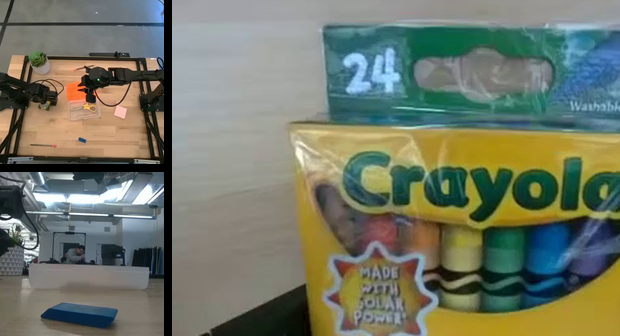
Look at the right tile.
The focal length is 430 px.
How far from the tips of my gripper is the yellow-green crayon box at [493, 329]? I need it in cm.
Roughly 2.9 cm
